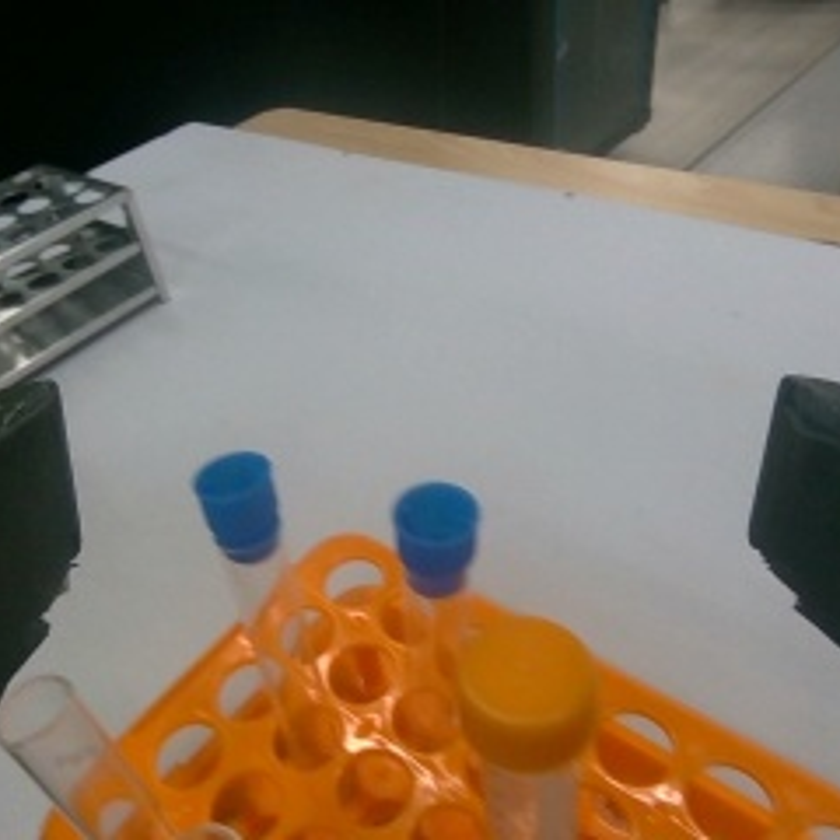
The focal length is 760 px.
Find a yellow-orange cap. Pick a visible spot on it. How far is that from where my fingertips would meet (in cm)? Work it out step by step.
Where the fingertips would meet: at (419, 464), depth ≈ 11.2 cm
Yellow-orange cap: at (526, 673), depth ≈ 11.0 cm
Ahead = object depth − fingertip depth = 11.0 − 11.2 = -0.2 cm
Right of the fingertips ≈ 1.5 cm
Down from the fingertips ≈ 3.0 cm
Distance = √(ahead² + right² + down²) = √((-0.2)² + 1.5² + 3.0²) = 3.4 cm
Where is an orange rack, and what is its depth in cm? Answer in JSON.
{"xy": [341, 768], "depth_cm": 18.8}
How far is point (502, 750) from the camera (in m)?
0.11
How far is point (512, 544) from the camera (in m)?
0.29
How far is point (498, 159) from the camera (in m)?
0.61
